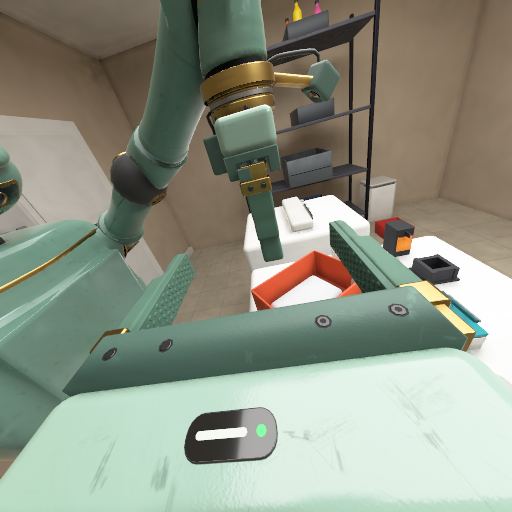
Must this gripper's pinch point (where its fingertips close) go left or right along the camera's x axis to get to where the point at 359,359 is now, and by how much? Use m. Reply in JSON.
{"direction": "right", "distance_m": 0.024}

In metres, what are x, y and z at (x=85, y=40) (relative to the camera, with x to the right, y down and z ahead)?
(-1.685, -2.130, 1.921)

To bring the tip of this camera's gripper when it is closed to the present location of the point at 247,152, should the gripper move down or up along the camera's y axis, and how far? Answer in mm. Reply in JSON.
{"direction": "up", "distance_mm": 81}

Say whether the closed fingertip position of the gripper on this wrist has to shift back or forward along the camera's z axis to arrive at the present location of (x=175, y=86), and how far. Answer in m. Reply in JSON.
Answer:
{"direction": "forward", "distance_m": 0.044}

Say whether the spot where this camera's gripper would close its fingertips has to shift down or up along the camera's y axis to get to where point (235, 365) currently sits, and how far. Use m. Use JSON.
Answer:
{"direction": "down", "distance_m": 0.035}

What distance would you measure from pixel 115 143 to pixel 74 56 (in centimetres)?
78.5

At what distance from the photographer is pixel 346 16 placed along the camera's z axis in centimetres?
209.4

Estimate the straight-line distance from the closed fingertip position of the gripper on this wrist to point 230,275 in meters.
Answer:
2.492

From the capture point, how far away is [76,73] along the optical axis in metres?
1.946

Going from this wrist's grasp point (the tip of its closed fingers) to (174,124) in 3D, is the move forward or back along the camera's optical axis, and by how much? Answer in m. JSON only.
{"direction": "forward", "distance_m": 0.085}

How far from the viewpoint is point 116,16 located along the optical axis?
5.709 feet

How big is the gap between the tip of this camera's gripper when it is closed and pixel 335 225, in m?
0.059

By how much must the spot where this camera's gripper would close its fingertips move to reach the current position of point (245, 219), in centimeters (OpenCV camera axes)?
(-17.9, -61.3, 314.1)

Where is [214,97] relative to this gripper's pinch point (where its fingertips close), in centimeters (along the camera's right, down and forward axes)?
(-3.7, -13.1, 1.5)

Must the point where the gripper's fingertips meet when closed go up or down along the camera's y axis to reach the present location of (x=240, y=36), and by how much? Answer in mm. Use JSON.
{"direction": "up", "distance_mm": 158}

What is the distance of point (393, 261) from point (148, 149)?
1.078ft

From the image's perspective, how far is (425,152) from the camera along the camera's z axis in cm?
275.5

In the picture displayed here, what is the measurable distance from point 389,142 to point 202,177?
270.3 centimetres

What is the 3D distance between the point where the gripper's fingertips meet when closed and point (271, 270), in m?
0.756

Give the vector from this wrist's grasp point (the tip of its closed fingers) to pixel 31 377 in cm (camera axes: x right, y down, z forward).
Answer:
(-33.6, 18.7, 13.8)
